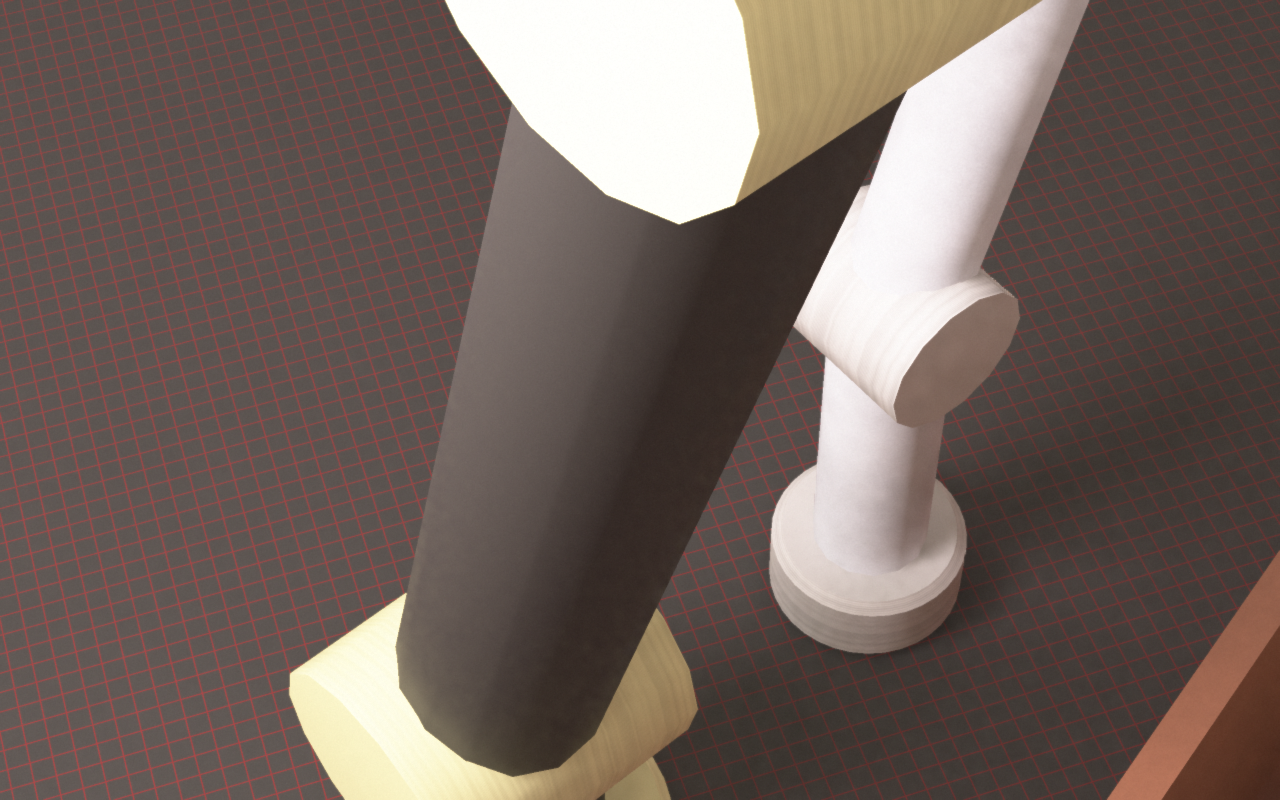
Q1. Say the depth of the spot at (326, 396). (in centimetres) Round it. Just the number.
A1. 103

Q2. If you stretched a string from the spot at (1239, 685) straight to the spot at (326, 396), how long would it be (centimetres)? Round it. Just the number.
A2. 46

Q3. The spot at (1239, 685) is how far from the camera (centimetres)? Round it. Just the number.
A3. 69

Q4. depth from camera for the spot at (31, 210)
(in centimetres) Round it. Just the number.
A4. 109

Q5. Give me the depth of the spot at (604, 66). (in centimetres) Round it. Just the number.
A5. 38

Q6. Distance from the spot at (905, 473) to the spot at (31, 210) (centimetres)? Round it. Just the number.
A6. 43

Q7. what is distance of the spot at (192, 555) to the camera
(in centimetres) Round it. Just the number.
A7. 98

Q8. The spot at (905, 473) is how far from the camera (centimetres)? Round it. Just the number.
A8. 88

